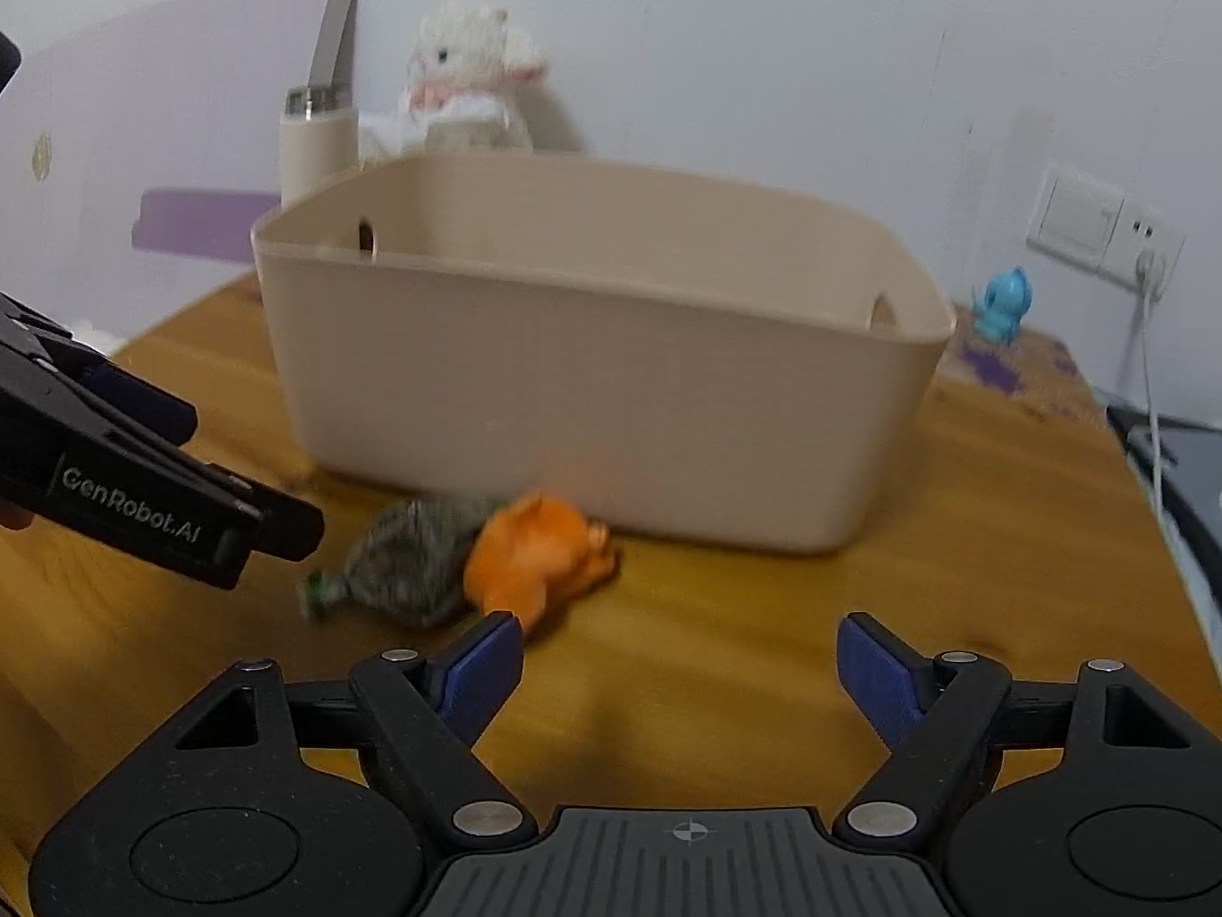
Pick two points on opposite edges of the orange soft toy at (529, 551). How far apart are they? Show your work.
Actual size ≈ 4.3 cm
Edge pixels: (500, 510), (565, 602)
Apparent size = sqrt((565 - 500)^2 + (602 - 510)^2) = 113 px
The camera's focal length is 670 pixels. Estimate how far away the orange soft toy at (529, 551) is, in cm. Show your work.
Distance from the camera = focal length * actual size / apparent size = 670 * 4.3 / 113 = 25.5 cm
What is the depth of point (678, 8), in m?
0.54
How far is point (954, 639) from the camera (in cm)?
27.4
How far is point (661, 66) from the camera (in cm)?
57.9
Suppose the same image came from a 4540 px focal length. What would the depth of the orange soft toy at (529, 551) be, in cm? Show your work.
Distance from the camera = focal length * actual size / apparent size = 4540 * 4.3 / 113 = 172.8 cm
